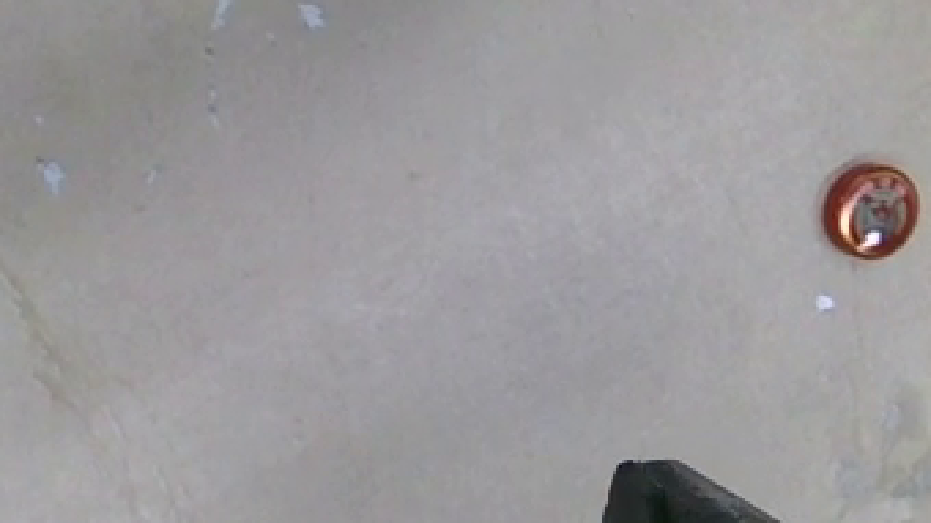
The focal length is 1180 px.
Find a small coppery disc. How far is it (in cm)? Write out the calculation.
Location: (872, 195)
Edges: (872, 165), (872, 258)
Size in the image = 258 - 165 = 93 px
Physical size ≈ 2.6 cm
Depth = focal length * physical size / size in the image = 1180 * 2.6 / 93 = 33.0 cm
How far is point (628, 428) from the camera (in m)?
0.32
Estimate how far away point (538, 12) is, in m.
0.29
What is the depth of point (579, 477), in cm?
32.2
